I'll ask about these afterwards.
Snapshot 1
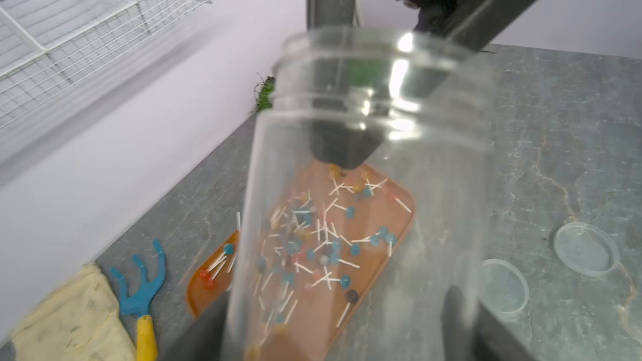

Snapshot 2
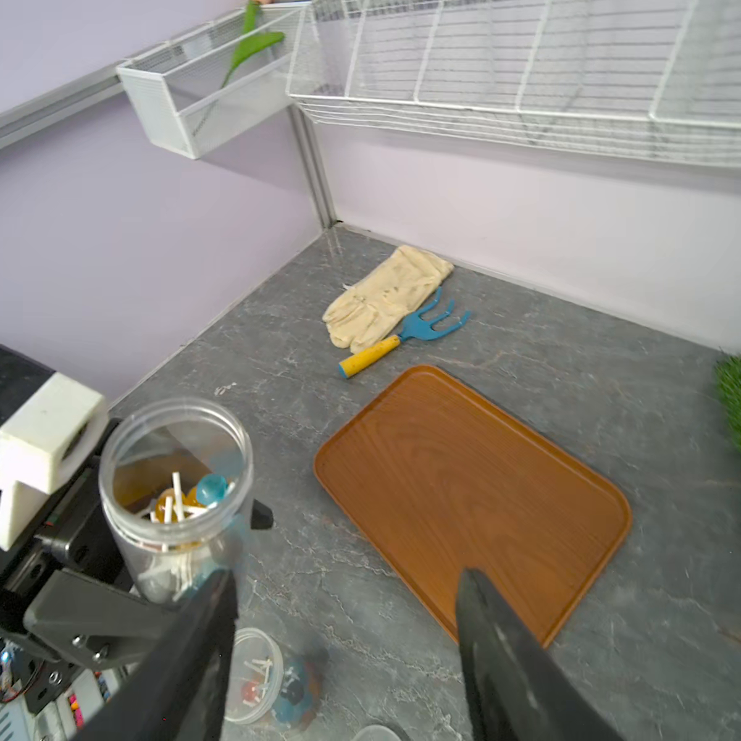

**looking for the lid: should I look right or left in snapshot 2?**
Left.

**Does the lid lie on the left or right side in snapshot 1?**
Right.

